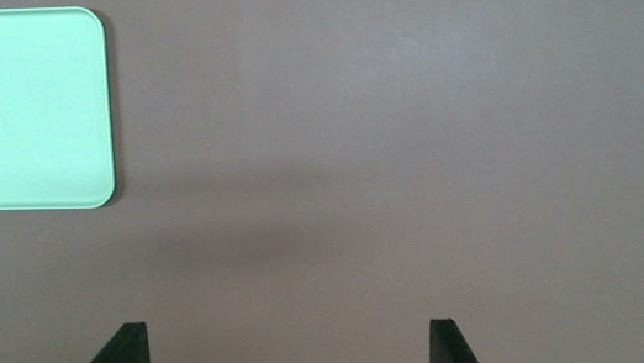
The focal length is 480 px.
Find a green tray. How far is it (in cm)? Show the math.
Pixel: (17, 136)
Edges: (15, 10), (19, 208)
Span in the image = √((19 - 15)² + (208 - 10)²) = 198 px
Real span ≈ 26.6 cm
Depth = focal length × real span / span in the image = 480 × 26.6 / 198 = 64.5 cm
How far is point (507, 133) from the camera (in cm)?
61.6
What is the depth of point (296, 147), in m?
0.628
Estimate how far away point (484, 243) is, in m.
0.631
